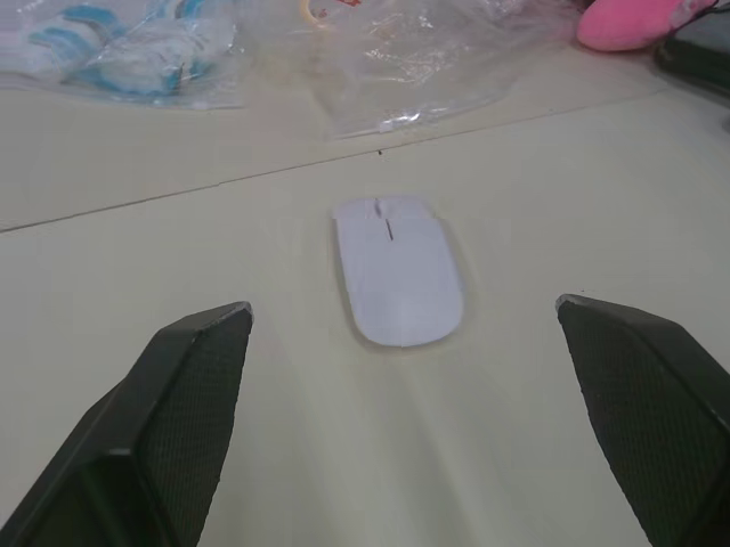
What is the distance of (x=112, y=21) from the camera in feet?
1.46

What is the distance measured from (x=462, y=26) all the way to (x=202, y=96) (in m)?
0.24

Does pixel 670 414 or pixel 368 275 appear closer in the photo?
pixel 670 414

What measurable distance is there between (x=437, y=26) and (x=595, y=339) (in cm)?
38.1

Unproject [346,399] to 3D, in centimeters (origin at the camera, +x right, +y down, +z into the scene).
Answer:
(-0.9, 5.8, 20.2)

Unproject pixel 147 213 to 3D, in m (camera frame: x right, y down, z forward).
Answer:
(-0.149, -0.040, 0.304)

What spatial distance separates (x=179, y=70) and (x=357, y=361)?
1.087ft

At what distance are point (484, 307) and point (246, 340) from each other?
0.545 feet

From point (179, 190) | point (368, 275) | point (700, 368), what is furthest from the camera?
point (179, 190)

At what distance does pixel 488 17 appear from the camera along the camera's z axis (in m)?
0.38

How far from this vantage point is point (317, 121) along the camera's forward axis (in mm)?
372

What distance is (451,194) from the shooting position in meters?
0.30

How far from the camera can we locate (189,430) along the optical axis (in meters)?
0.07

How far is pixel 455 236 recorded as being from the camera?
0.905 ft

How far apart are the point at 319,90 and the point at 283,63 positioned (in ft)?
0.22

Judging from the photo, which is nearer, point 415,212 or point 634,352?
point 634,352

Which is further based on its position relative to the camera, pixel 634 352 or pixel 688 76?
pixel 688 76

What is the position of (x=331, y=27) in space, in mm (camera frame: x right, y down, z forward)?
(-32, -226, 412)

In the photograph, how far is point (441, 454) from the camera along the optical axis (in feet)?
0.60

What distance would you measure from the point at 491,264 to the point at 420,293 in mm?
55

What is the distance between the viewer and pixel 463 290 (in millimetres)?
246

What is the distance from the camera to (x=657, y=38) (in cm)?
40.3

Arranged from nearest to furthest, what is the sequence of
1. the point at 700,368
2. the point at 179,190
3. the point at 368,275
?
1. the point at 700,368
2. the point at 368,275
3. the point at 179,190
